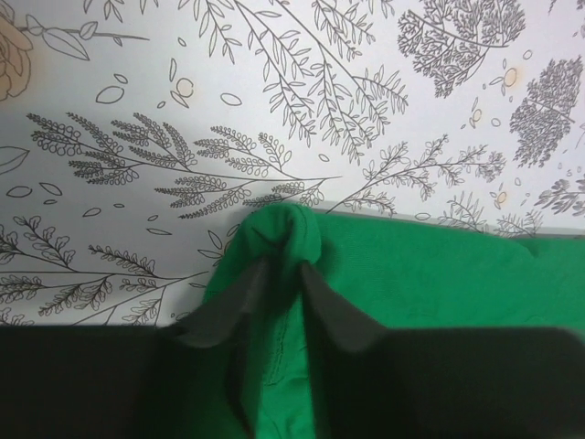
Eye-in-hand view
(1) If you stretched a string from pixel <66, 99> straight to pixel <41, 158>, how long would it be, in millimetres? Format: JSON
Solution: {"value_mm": 20}
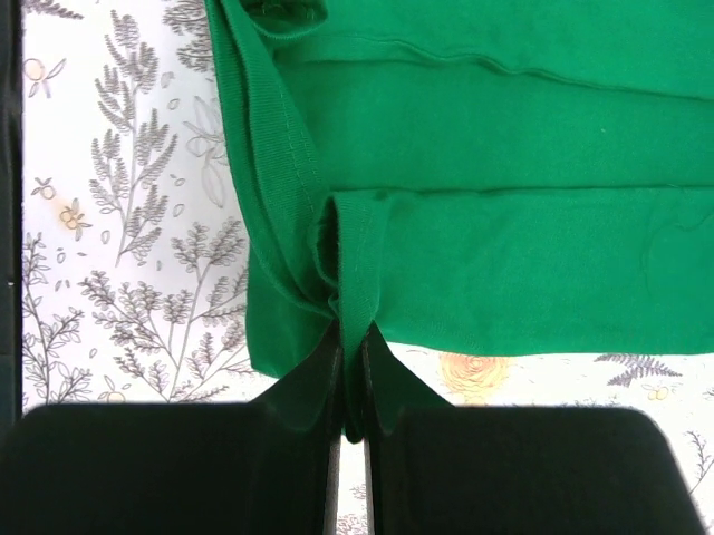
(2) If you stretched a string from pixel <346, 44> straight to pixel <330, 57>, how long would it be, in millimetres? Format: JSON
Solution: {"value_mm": 9}
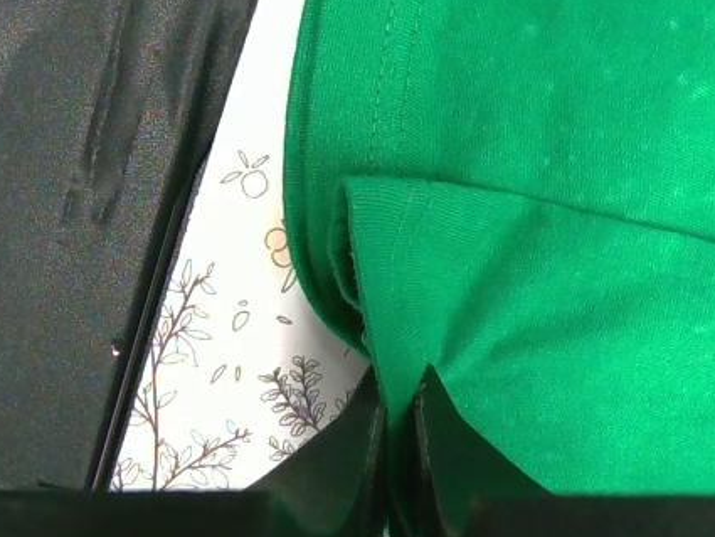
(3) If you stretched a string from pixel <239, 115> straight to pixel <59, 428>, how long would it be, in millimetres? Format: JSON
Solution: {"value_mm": 83}
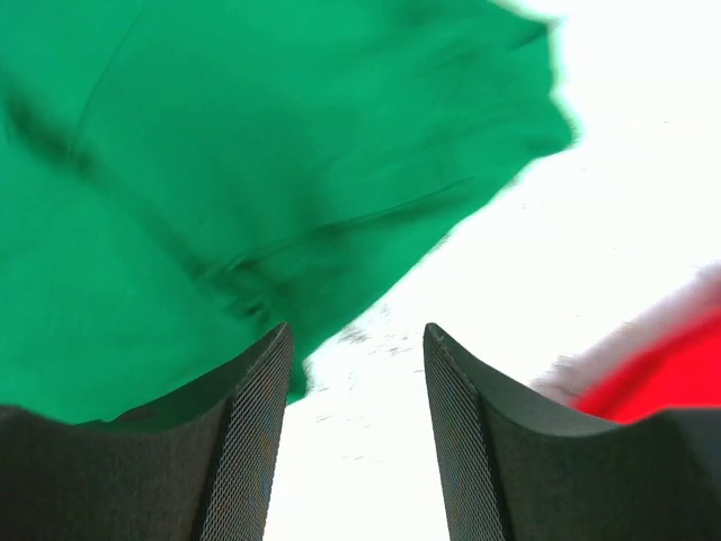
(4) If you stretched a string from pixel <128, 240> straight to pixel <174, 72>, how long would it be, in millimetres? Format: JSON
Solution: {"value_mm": 83}
